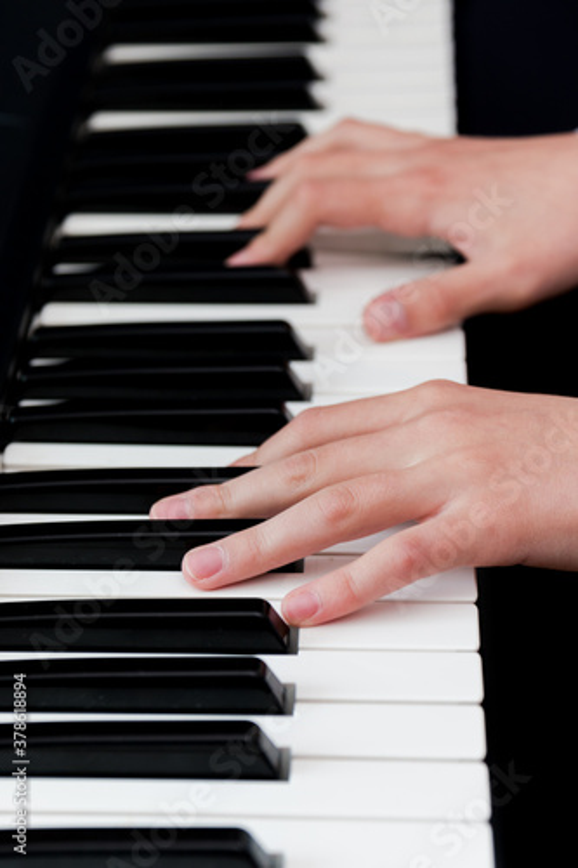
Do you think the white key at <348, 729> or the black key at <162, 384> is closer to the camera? white key
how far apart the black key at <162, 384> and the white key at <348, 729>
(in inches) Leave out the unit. 6.0
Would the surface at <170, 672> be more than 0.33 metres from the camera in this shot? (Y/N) Y
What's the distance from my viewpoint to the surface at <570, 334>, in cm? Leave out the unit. 76.5
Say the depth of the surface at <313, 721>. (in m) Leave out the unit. 0.466
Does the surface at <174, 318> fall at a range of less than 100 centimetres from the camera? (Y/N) Y
